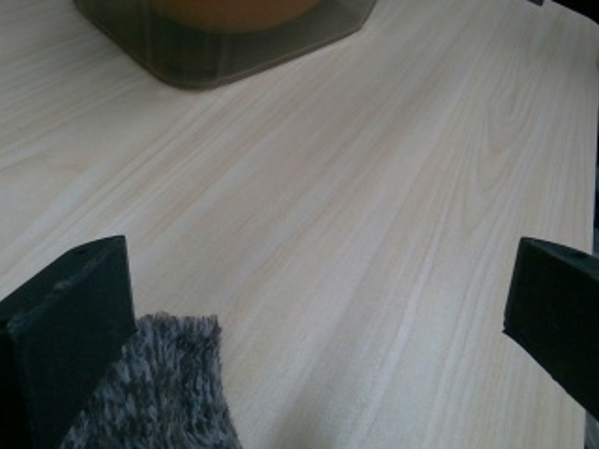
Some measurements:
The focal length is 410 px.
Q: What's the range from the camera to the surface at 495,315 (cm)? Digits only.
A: 19.0
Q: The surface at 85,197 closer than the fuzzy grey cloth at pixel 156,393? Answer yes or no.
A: No.
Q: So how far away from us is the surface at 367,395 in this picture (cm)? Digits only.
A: 15.2
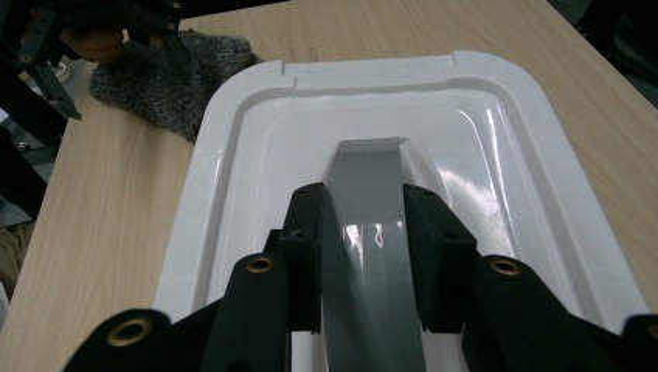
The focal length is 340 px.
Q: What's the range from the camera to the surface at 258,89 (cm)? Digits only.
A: 17.4
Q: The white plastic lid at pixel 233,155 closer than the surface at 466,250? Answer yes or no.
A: No.
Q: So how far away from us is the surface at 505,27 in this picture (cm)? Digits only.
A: 41.1
